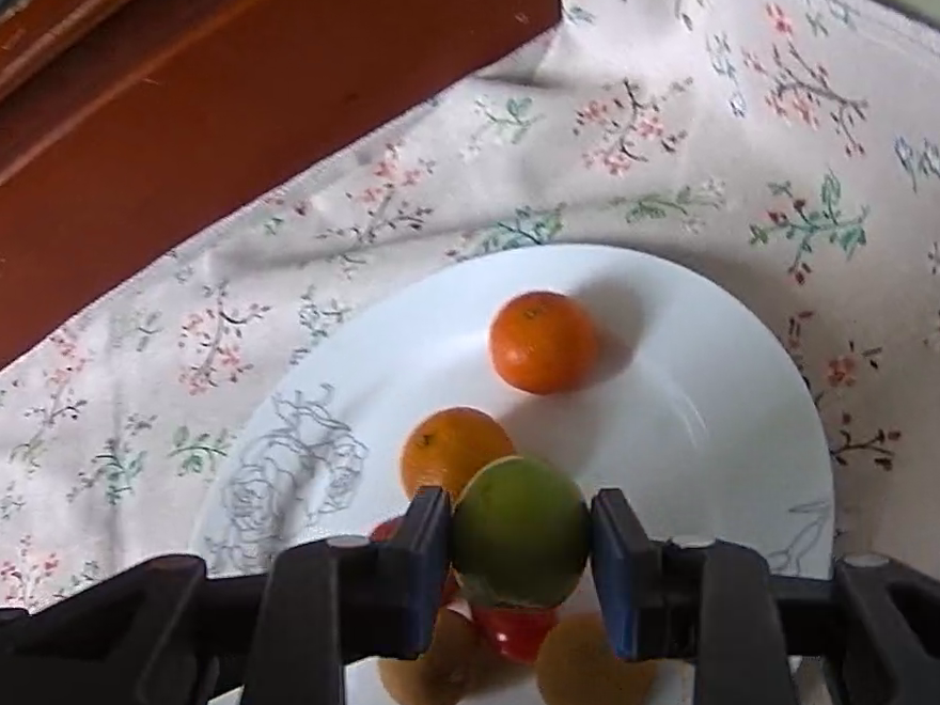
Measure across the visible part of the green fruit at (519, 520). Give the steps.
Physical size ≈ 2.7 cm
Opposite edges: (519, 456), (519, 607)
Size in pixels = 607 - 456 = 151 px
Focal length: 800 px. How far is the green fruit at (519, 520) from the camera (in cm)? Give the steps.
Depth = focal length × physical size / size in pixels = 800 × 2.7 / 151 = 14.3 cm
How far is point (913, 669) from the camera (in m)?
0.062
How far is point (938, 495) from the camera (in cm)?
18.1
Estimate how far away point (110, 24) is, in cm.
29.2
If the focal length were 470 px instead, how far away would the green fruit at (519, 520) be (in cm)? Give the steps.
Depth = focal length × physical size / size in pixels = 470 × 2.7 / 151 = 8.4 cm
